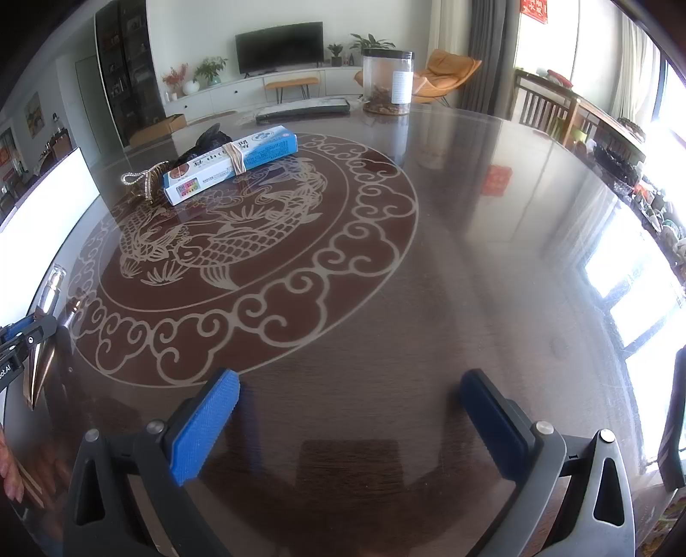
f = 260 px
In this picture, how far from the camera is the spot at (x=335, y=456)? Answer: Its depth is about 9.4 centimetres.
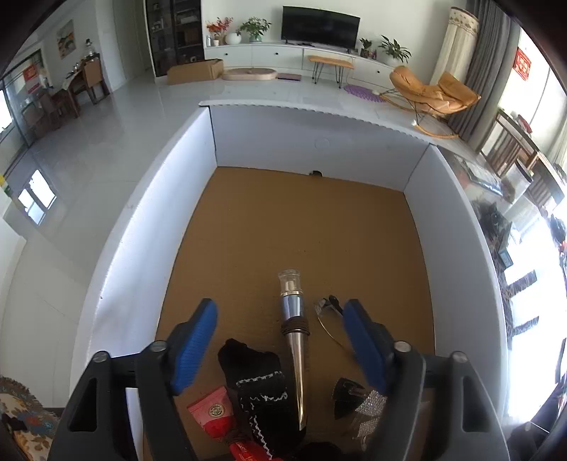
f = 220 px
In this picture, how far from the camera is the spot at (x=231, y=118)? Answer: Its depth is about 22.6 centimetres.
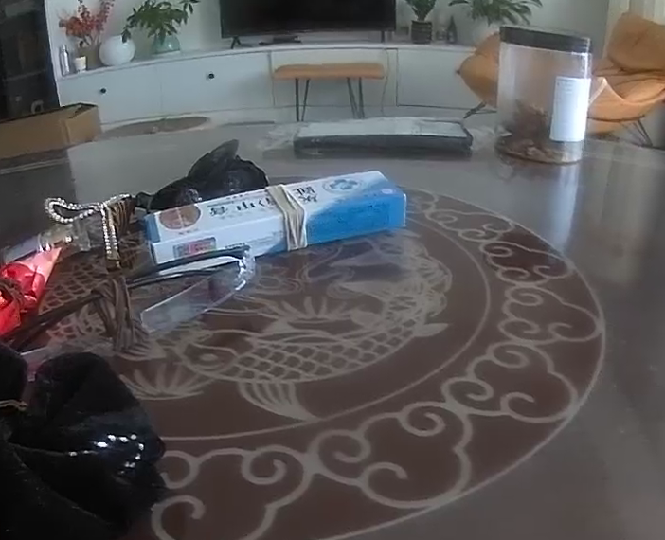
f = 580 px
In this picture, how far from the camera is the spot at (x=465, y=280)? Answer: Its depth is about 28.5 centimetres.
